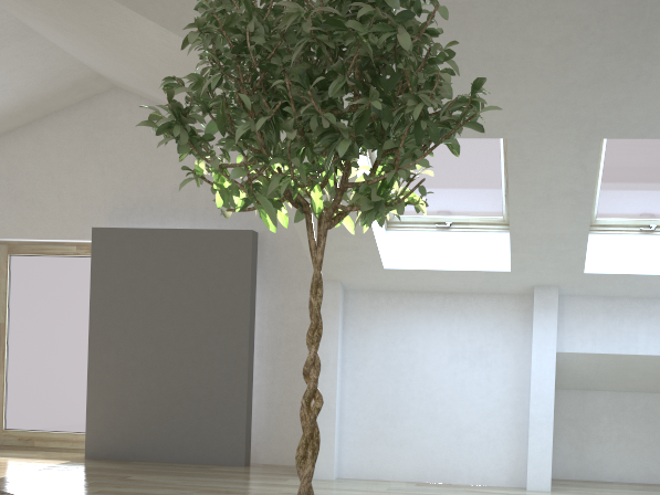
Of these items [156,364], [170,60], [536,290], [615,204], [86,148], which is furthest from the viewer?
[86,148]

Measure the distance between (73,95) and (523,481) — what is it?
5751 millimetres

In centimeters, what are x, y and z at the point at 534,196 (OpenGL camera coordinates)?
(144, 36, -694)

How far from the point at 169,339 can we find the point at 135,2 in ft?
14.4

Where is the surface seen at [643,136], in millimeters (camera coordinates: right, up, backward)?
(1967, 695, -6180)

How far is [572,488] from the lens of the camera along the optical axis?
26.7ft

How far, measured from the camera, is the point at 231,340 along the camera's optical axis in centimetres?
936

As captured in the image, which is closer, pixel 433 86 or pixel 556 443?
pixel 433 86

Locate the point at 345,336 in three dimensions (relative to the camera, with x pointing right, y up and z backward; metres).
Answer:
(0.13, -0.78, -8.60)

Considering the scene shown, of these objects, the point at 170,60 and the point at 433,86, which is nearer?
the point at 433,86

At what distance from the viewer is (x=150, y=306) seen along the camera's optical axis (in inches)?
377

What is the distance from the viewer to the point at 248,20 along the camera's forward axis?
2324mm

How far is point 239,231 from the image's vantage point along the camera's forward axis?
948 cm

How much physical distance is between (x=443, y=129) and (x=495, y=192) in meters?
5.43

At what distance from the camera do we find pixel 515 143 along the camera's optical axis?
6.42 metres

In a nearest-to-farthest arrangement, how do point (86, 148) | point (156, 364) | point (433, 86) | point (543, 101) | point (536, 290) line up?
1. point (433, 86)
2. point (543, 101)
3. point (536, 290)
4. point (156, 364)
5. point (86, 148)

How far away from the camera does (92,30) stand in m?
7.22

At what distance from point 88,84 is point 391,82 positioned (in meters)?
8.28

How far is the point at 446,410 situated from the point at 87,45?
4.14m

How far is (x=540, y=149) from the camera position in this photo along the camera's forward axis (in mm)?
6447

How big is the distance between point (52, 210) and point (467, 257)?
450 cm

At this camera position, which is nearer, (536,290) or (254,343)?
(536,290)

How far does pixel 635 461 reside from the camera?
8.73 metres
